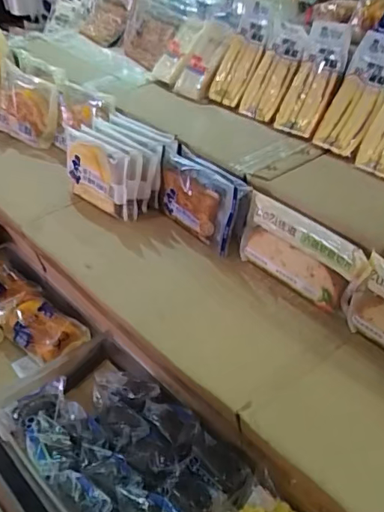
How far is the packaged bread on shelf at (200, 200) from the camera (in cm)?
70.2
